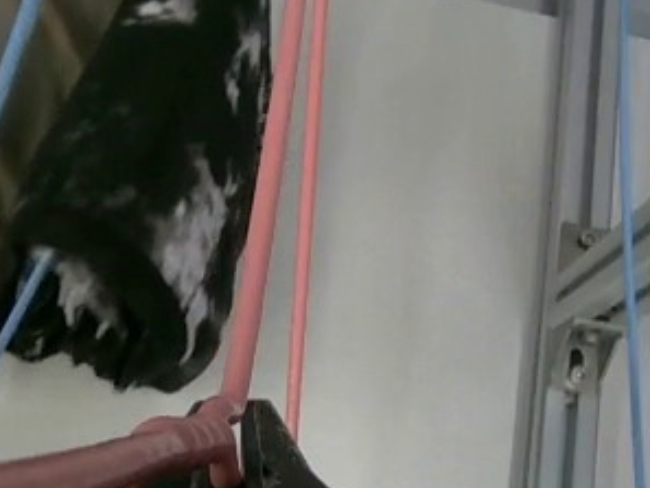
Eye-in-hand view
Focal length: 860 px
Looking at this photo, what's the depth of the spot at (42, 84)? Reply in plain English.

The spot at (42, 84) sits about 41.8 cm away.

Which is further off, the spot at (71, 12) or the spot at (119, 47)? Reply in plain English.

The spot at (71, 12).

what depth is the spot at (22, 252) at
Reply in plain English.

Somewhere near 30.4 cm.

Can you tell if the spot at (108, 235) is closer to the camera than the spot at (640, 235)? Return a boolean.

True

